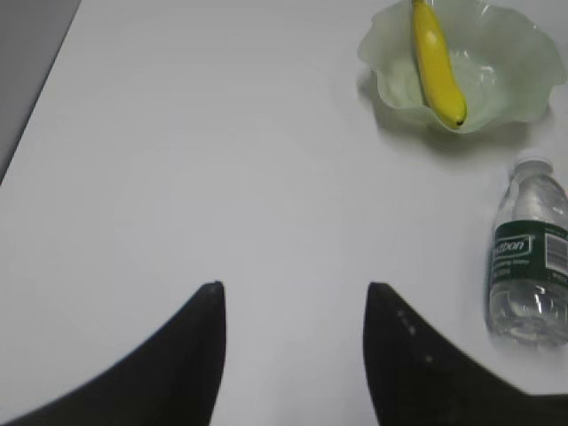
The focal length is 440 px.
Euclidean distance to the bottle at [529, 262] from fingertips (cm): 26.9
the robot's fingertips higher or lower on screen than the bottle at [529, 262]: lower
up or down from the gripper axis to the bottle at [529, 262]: down
